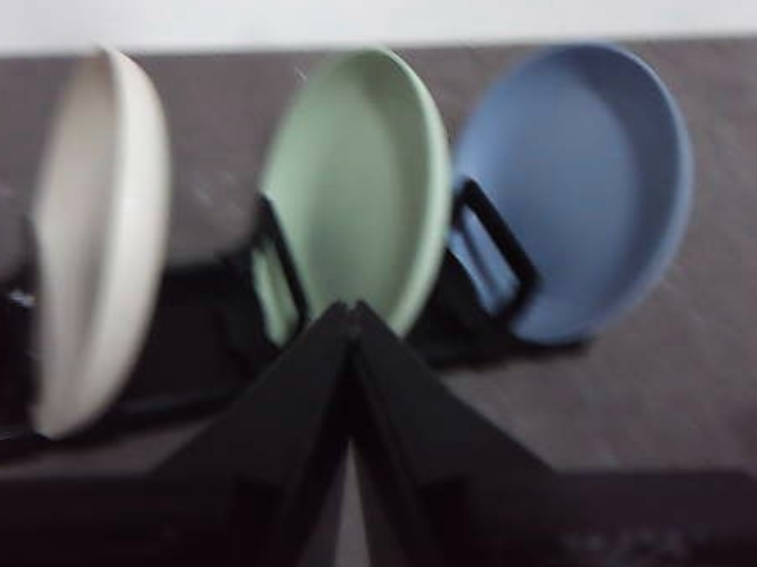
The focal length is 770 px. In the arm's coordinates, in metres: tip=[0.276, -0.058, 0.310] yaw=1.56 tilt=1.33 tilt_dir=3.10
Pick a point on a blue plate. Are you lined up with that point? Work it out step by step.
Blue plate: pixel (574, 144)
Where the gripper would land if it went straight down: below the image
Gap right in the image: about 0.176 m
Gap up in the image: about 0.353 m
Image right, in the arm's axes = (cos(yaw), sin(yaw)) = (cos(1.56), sin(1.56)) = (0.011, 1.000)
Image up, in the arm's axes = (-sin(yaw), cos(yaw)) = (-1.000, 0.011)
Move = gap right * image right + gap up * image up = 0.176 * (0.011, 1.000) + 0.353 * (-1.000, 0.011) = (-0.351, 0.180) m
Goal = tip + move = (0.276, -0.058) + (-0.351, 0.180) = (-0.075, 0.122) m
Length of the move = sqrt((-0.351)^2 + 0.180^2) = 0.394 m
Lined up (within 0.02 m)? 0.394 >= 0.02, so no
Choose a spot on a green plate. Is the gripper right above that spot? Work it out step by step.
Green plate: pixel (356, 187)
Where the gripper would land if it went straight down: below the image
Gap right in the image: about 0.030 m
Gap up in the image: about 0.300 m
Image right, in the arm's axes = (cos(yaw), sin(yaw)) = (cos(1.56), sin(1.56)) = (0.011, 1.000)
Image up, in the arm's axes = (-sin(yaw), cos(yaw)) = (-1.000, 0.011)
Move = gap right * image right + gap up * image up = 0.030 * (0.011, 1.000) + 0.300 * (-1.000, 0.011) = (-0.300, 0.033) m
Goal = tip + move = (0.276, -0.058) + (-0.300, 0.033) = (-0.024, -0.025) m
Length of the move = sqrt((-0.300)^2 + 0.033^2) = 0.302 m
Lined up (within 0.02 m)? 0.302 >= 0.02, so no
